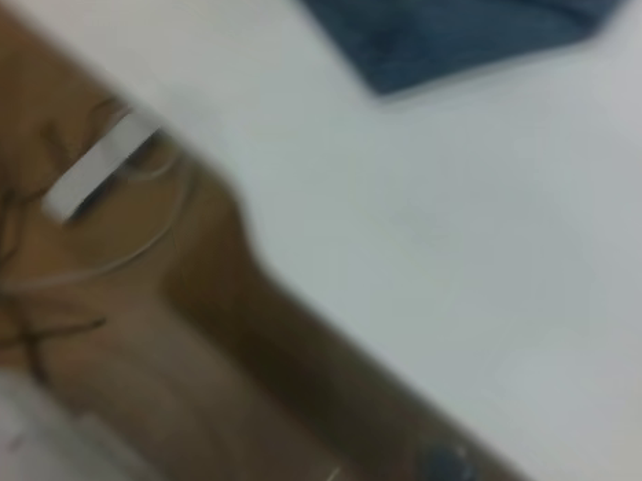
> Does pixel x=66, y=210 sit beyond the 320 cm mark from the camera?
No
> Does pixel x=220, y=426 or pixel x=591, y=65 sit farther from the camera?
Pixel x=220, y=426
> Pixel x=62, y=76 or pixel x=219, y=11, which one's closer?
Pixel x=219, y=11
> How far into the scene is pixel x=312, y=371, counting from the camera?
127 cm
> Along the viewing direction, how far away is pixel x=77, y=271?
139 cm
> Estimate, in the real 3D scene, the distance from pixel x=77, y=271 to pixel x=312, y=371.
44 cm
